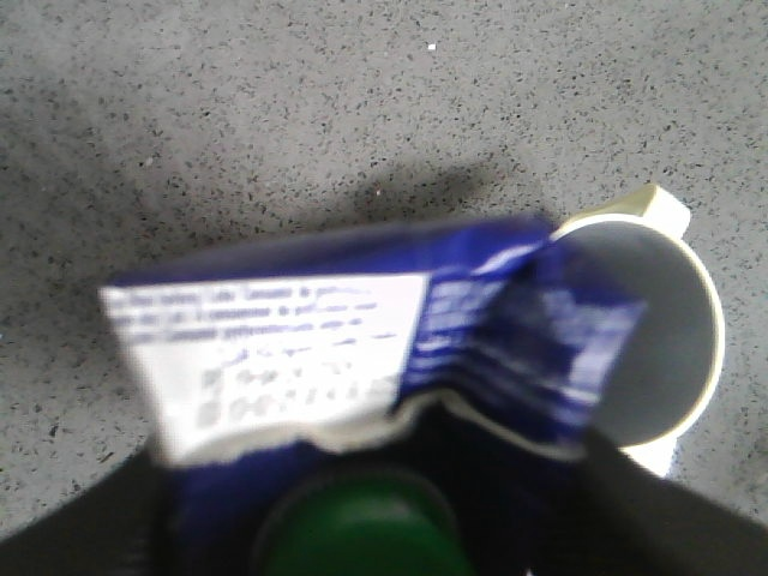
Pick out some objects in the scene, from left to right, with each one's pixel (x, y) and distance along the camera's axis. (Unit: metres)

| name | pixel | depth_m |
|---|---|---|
| dark bottle with green cap | [370, 521] | 0.077 |
| white mug | [667, 372] | 0.224 |

